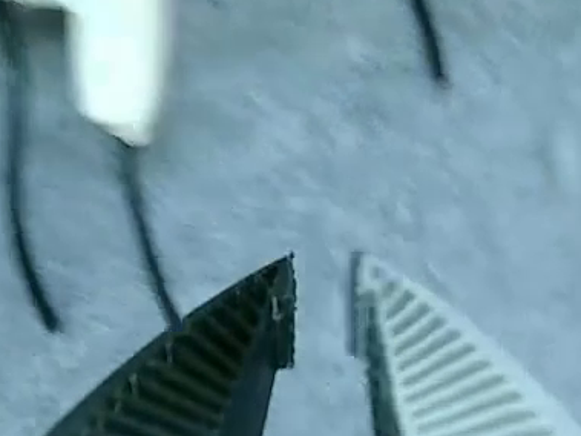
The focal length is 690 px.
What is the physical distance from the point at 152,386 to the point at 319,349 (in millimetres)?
156

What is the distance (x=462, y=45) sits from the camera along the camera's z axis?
0.204 m

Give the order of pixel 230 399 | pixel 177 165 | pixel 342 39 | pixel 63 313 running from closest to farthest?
pixel 230 399, pixel 342 39, pixel 177 165, pixel 63 313

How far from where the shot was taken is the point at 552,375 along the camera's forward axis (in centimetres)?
24.0

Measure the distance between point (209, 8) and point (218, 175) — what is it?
0.175ft

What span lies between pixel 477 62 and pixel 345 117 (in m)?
0.044

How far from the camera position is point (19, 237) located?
246 mm

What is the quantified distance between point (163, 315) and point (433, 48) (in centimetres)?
13.1

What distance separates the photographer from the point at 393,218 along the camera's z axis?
227 mm

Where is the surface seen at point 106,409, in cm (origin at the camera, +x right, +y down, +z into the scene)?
(-2.3, 2.4, 9.2)

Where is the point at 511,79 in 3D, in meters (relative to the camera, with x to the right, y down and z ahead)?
(0.067, -0.042, 0.206)

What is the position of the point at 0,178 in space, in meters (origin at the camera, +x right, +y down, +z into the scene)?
(-0.097, -0.013, 0.240)

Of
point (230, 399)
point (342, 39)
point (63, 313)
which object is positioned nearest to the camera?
point (230, 399)

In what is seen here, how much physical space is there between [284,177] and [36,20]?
0.092 m

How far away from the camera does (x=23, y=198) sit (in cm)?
24.1

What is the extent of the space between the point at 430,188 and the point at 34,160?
0.131m

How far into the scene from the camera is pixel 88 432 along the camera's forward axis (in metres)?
0.088

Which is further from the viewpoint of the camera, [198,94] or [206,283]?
[206,283]

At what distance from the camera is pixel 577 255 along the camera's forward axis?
0.223 meters

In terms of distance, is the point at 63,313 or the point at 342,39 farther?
the point at 63,313

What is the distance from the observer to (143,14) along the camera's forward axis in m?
0.185

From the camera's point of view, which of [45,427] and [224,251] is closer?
[224,251]

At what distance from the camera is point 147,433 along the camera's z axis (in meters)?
0.089
